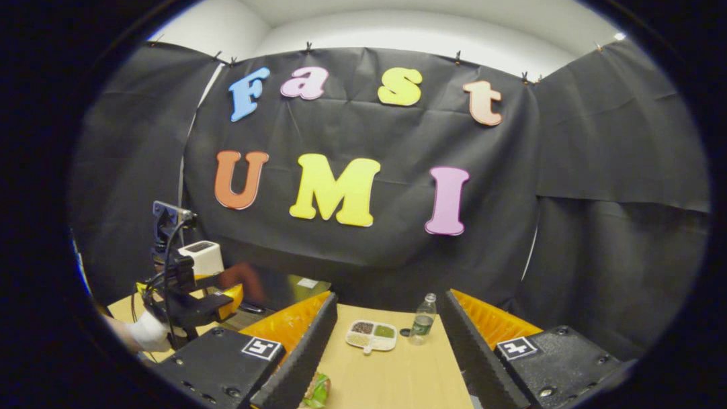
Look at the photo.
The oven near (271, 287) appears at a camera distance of 522 mm.
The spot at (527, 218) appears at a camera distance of 731 mm.
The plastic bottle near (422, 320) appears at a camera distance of 519 mm.
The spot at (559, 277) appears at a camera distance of 497 mm.
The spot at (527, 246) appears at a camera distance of 726 mm.
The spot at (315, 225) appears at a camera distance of 838 mm.
